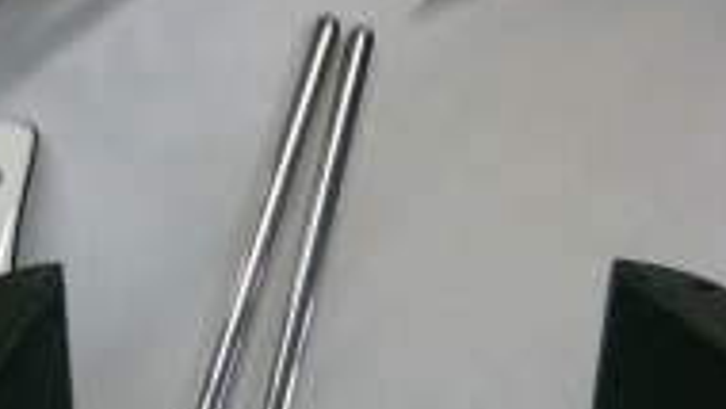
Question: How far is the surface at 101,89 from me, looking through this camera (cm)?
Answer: 20.6

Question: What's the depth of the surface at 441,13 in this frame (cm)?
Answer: 23.7

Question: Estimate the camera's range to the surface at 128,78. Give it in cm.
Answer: 20.9

